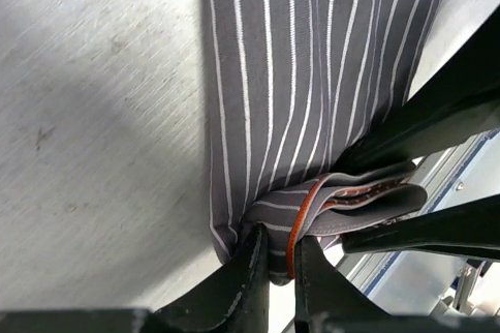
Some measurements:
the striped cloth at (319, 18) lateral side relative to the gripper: right
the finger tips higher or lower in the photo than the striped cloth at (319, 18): lower
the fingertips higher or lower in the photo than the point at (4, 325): higher
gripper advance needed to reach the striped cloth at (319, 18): 3 cm
